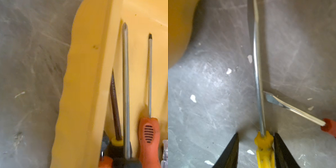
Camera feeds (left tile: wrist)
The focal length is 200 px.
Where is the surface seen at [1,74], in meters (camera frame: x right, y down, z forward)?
(-0.051, -0.006, 0.128)

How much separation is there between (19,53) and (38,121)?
0.046 m

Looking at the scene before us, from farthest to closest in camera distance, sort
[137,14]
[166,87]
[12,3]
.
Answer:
1. [166,87]
2. [137,14]
3. [12,3]

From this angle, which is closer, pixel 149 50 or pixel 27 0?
pixel 27 0

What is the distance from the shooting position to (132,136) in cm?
18.8

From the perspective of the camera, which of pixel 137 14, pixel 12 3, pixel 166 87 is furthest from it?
pixel 166 87

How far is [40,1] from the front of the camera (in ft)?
0.447

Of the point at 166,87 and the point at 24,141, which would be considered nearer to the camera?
the point at 24,141

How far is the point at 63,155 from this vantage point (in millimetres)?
130

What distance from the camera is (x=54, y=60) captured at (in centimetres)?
14.5

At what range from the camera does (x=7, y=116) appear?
0.133 meters

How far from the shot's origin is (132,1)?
169 millimetres

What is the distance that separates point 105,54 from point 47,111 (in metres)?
0.072

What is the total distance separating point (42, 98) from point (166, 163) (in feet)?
0.448

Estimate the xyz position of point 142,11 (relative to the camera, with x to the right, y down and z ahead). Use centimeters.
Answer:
(5.4, -6.3, 17.9)

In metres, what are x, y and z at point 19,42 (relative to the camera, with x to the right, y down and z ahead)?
(-0.042, -0.026, 0.132)

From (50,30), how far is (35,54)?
19 millimetres

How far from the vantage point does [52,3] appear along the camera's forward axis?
14.1cm

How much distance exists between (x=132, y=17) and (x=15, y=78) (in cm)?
11.1

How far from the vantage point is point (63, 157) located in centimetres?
13.1

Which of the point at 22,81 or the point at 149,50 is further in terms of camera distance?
the point at 149,50

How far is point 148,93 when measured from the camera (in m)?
0.194

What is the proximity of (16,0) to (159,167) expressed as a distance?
17.4cm
